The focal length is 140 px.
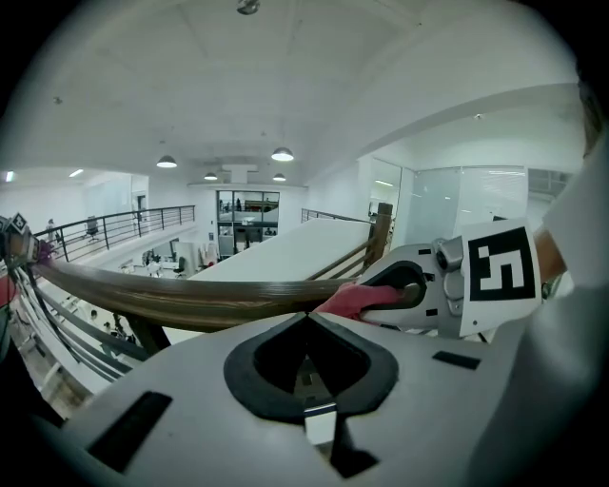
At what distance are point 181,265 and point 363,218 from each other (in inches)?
363.51

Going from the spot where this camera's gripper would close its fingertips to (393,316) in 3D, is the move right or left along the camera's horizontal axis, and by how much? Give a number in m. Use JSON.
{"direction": "right", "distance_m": 0.098}

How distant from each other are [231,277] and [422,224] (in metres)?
4.098

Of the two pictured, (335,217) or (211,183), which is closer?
(335,217)

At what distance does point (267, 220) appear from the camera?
311.93 inches

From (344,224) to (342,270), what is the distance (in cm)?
66.0

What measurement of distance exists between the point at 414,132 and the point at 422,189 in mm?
2237

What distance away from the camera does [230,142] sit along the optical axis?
4242 millimetres

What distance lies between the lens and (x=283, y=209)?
7650mm

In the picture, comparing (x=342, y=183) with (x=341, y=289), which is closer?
(x=341, y=289)

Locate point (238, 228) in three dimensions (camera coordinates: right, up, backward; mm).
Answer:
(-3795, 798, -7735)

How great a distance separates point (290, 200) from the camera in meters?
7.557

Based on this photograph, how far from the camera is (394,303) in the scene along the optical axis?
156 millimetres

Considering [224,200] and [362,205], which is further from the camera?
[224,200]

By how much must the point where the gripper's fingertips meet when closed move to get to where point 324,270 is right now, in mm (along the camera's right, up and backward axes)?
(249, -330, -1840)

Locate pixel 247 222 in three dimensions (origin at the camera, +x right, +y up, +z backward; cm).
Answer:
(-322.6, 116.6, -775.1)

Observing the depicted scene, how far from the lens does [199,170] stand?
230.05 inches

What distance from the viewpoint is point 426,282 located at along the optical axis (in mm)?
134

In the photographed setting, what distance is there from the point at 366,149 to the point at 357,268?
198.3 cm

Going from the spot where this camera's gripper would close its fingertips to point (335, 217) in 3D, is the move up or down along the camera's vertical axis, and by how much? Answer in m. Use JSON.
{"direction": "up", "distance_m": 0.702}

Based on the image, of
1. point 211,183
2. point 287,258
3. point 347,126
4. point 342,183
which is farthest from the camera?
point 211,183

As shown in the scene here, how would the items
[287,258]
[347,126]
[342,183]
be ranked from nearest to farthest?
1. [287,258]
2. [347,126]
3. [342,183]

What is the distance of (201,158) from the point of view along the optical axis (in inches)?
201.34

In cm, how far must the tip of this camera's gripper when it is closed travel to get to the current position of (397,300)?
13.6

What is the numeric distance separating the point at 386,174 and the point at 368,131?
1548mm

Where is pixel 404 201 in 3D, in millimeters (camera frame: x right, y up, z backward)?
(2530, 1061, -3174)

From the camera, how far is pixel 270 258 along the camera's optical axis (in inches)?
72.34
